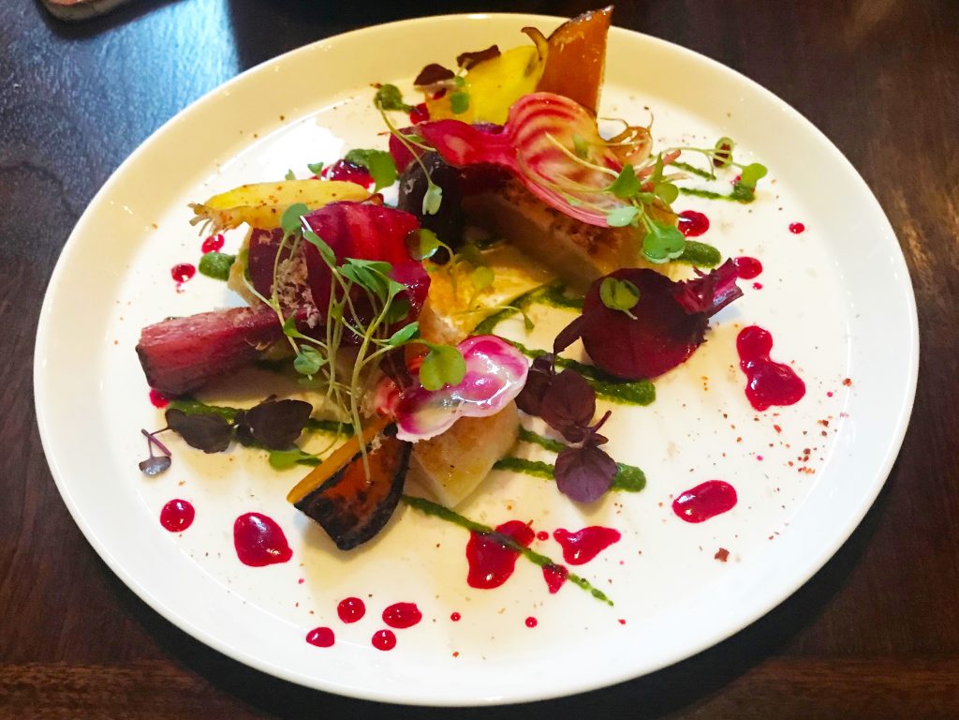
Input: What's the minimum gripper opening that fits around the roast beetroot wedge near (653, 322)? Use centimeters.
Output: 4 centimeters
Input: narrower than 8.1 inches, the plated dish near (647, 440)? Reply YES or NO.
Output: NO
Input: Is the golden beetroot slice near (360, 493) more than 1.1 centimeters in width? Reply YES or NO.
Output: YES
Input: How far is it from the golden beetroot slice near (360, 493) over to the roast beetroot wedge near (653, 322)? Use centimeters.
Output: 11 centimeters
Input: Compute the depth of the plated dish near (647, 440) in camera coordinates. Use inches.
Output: 14 inches
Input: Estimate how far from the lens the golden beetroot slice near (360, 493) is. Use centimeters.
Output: 32 centimeters
